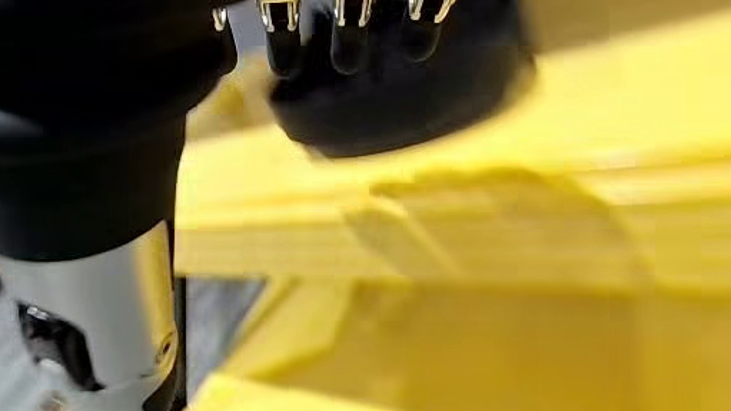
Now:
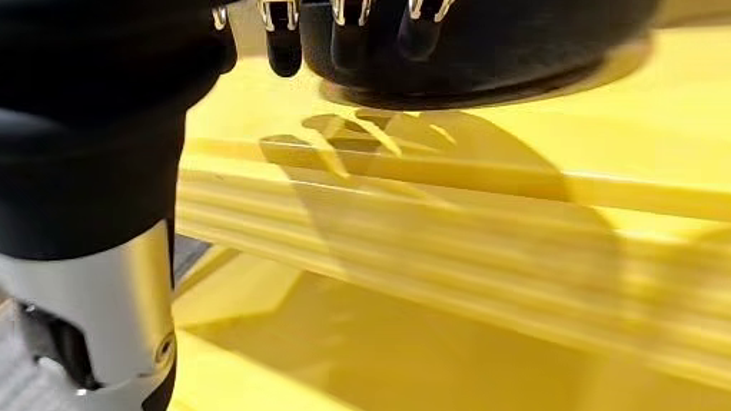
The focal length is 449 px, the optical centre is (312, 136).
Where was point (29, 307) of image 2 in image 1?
on the gripper
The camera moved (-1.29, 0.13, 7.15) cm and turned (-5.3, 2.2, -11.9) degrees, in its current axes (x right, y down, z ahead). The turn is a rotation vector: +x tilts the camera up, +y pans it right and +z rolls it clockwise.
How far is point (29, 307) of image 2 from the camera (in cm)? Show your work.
Match in image 1: it moves with the camera, so can't triangulate
Depth ≈ 6.9 cm
